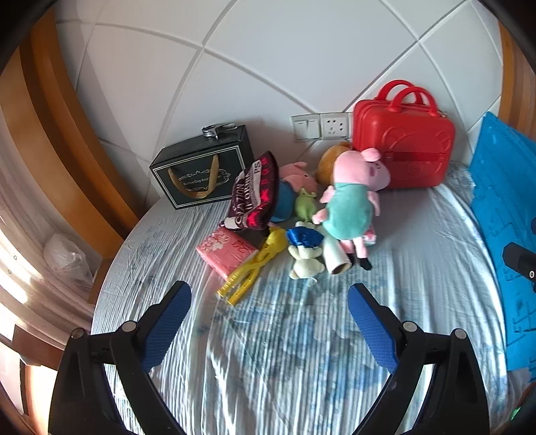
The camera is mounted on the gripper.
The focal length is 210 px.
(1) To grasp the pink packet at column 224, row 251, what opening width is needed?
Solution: 9.0 centimetres
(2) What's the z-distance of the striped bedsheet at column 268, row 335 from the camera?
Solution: 33.1 centimetres
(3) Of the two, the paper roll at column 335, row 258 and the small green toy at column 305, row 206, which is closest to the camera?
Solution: the paper roll
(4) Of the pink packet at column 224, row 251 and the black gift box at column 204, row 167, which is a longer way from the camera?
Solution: the black gift box
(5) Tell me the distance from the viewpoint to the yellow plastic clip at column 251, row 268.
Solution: 40.1 centimetres
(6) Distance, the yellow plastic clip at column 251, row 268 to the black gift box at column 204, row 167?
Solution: 28.3 centimetres
